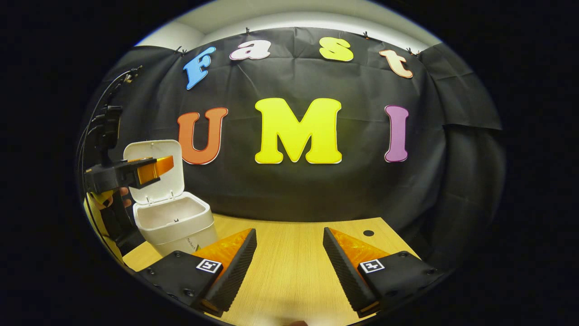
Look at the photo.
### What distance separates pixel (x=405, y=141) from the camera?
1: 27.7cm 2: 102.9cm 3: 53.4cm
3: 53.4cm

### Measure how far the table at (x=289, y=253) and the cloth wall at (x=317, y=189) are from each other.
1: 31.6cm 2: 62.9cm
1: 31.6cm

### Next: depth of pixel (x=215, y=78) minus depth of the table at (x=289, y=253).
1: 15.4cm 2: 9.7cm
2: 9.7cm

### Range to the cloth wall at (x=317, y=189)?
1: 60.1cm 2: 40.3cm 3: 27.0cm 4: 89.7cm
1: 60.1cm

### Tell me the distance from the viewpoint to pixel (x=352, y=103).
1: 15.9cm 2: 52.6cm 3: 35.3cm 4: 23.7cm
2: 52.6cm

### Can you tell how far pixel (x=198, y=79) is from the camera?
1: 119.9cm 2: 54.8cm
2: 54.8cm

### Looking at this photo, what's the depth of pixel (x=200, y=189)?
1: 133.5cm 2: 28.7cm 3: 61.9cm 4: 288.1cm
3: 61.9cm

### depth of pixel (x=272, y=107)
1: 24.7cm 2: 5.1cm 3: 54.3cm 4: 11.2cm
3: 54.3cm

